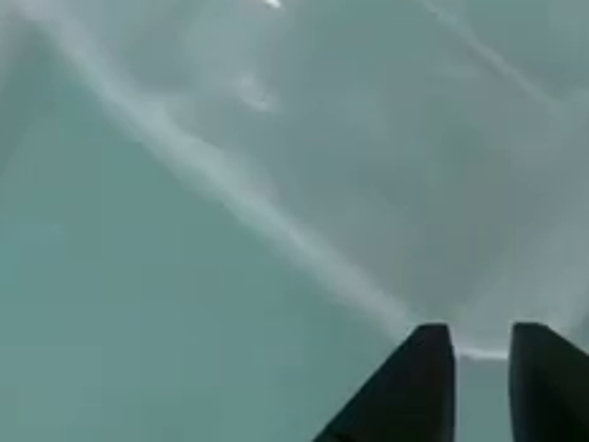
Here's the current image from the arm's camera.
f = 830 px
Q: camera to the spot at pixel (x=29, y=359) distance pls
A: Approximately 292 mm.
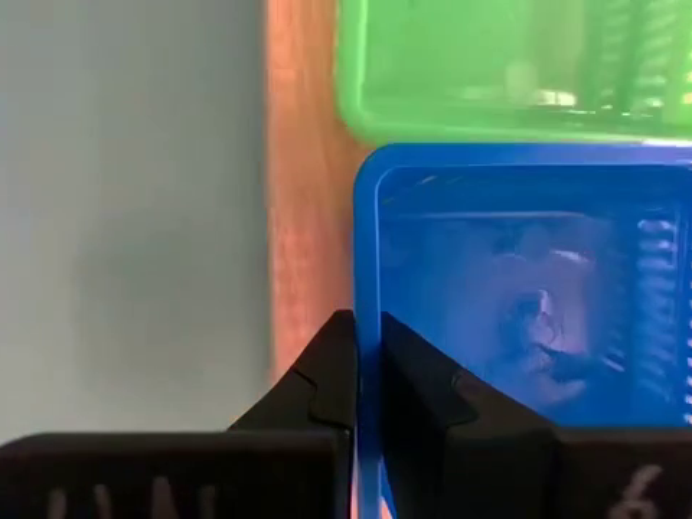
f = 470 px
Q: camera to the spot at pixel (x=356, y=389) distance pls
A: Approximately 72 mm.
